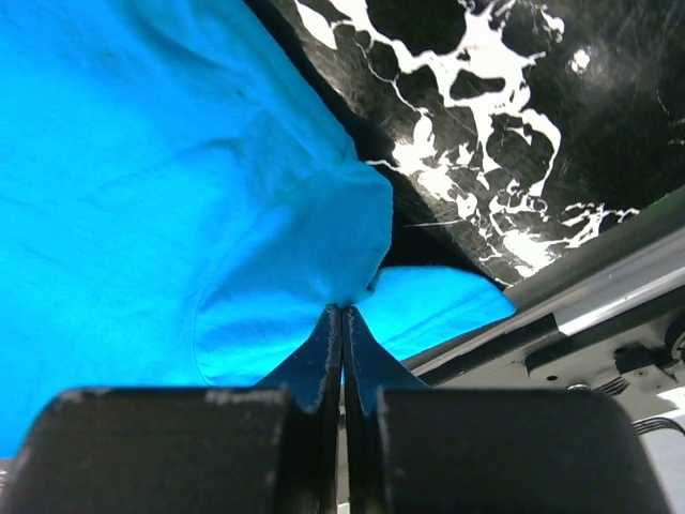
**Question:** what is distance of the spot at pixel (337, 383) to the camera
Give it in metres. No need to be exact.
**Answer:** Depth: 0.09 m.

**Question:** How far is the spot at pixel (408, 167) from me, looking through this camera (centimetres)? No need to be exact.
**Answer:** Somewhere near 17 cm.

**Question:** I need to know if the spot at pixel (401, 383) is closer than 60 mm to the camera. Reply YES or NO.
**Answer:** NO

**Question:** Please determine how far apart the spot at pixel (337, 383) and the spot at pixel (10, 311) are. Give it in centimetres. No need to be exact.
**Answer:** approx 28 cm

